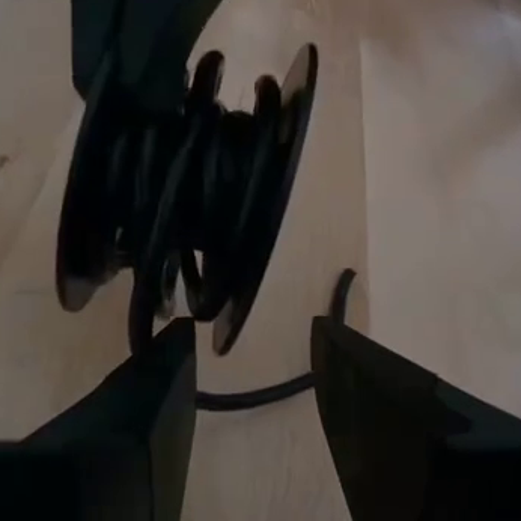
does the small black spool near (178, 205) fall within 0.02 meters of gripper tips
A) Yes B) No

B)

